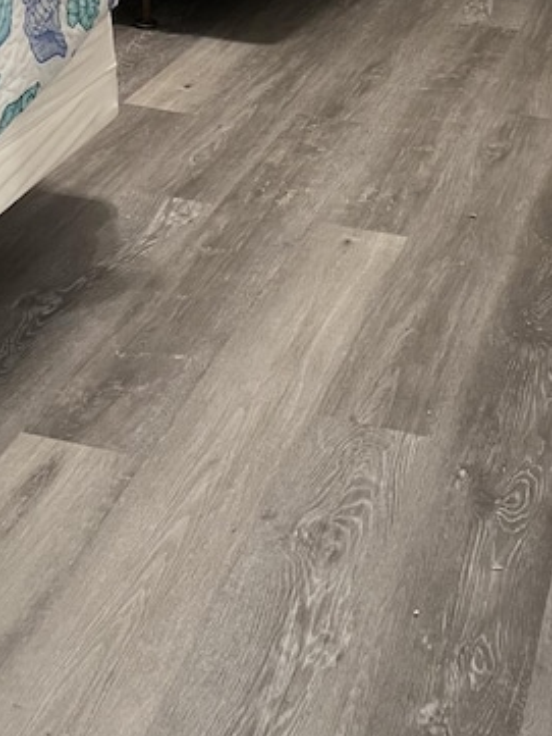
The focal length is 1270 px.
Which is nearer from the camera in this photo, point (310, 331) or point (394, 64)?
point (310, 331)

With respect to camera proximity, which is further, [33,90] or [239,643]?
[33,90]

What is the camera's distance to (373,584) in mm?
1499

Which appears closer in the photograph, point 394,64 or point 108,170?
point 108,170

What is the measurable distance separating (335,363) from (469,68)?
50.2 inches

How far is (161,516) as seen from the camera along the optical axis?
1.59 m

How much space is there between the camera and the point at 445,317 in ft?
6.52

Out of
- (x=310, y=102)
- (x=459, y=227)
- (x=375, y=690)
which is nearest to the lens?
(x=375, y=690)

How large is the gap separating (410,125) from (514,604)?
4.53ft

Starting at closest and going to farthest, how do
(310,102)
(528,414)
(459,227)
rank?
(528,414)
(459,227)
(310,102)

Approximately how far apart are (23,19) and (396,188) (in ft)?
2.83

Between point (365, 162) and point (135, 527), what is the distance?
44.3 inches

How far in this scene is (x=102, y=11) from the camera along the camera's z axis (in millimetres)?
1966

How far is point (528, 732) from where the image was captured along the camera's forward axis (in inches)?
52.1

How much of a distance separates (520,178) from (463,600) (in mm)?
1155

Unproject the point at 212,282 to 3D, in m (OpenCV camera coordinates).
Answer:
(-0.10, -0.14, 2.06)

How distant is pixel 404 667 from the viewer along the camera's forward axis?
1394 millimetres

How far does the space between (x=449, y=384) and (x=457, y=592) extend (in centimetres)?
42

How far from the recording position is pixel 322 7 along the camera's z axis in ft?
10.6

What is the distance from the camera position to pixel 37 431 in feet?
5.67

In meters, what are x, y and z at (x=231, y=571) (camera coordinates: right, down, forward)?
(-0.05, 0.23, 1.51)

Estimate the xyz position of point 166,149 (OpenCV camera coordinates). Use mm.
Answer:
(-215, -429, 2487)

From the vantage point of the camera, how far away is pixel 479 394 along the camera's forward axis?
5.96ft
